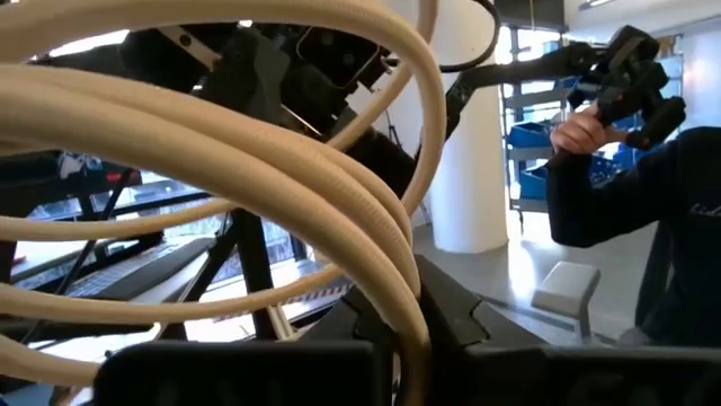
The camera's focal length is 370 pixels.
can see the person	yes
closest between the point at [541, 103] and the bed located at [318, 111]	no bed visible
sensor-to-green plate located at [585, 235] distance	no green plate in this image
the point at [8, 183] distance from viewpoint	333 mm
